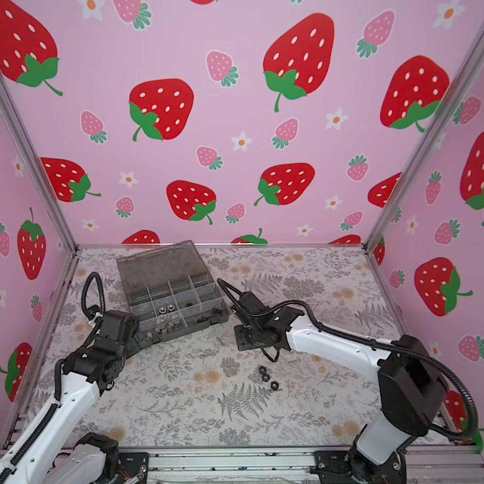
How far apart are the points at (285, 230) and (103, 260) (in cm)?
71.1
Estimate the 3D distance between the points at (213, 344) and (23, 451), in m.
0.608
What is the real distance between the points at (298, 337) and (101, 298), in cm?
39.0
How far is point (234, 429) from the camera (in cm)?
81.6
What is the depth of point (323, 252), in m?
1.218
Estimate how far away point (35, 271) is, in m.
1.025
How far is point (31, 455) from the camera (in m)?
0.429
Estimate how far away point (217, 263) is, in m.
1.180
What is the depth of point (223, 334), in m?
0.992
